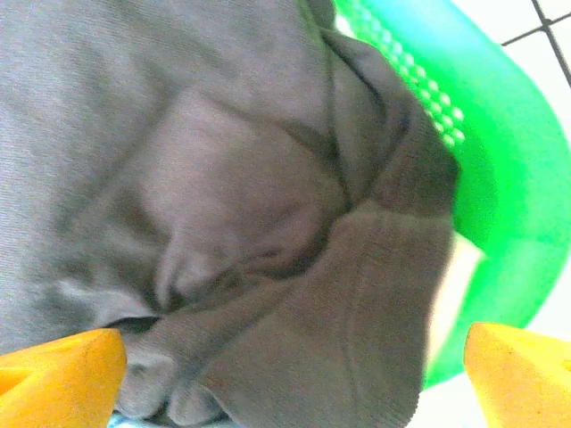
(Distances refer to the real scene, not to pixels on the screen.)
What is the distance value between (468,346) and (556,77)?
16.2 cm

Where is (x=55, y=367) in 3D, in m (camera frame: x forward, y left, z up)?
(0.070, 0.046, -0.030)

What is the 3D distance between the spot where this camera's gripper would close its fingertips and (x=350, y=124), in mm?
107

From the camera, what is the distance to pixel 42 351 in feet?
0.255

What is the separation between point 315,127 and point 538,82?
0.120 m

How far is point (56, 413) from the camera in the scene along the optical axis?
69mm

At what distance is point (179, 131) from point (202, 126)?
0.034ft

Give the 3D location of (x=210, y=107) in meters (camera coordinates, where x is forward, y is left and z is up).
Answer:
(0.154, 0.033, 0.048)

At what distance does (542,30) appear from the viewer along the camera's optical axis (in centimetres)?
18.1

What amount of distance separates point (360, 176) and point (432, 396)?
0.131 meters

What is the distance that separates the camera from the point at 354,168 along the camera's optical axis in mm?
160

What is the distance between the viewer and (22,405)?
6.1 centimetres

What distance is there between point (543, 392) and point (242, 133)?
133 mm

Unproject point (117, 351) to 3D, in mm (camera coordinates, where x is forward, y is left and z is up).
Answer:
(92, 44, -35)

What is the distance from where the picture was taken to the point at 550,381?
0.064 metres

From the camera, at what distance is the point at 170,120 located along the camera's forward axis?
0.155m

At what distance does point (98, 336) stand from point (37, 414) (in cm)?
2.2

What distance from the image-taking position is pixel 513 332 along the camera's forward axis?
0.083 metres

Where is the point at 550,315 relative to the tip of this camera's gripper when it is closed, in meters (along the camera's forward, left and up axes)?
(0.079, -0.128, -0.014)

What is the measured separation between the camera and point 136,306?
6.42 inches
